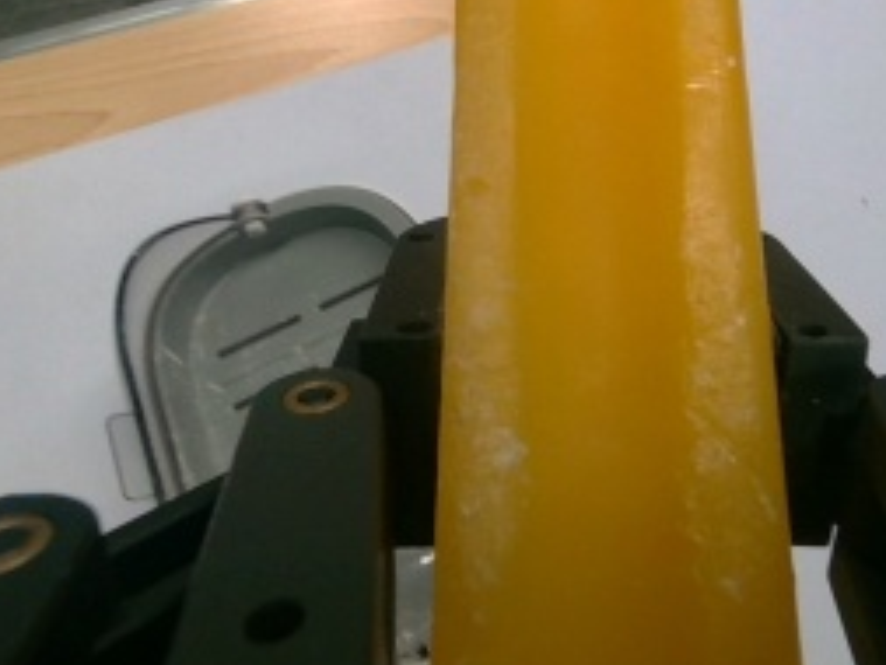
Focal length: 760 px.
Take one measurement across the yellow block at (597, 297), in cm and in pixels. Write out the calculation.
Actual size: about 3.1 cm
Opposite edges: (450, 297), (761, 297)
Size in the image = 761 - 450 = 311 px
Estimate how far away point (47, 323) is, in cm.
23.6
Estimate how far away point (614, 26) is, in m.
0.084
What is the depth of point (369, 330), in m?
0.085
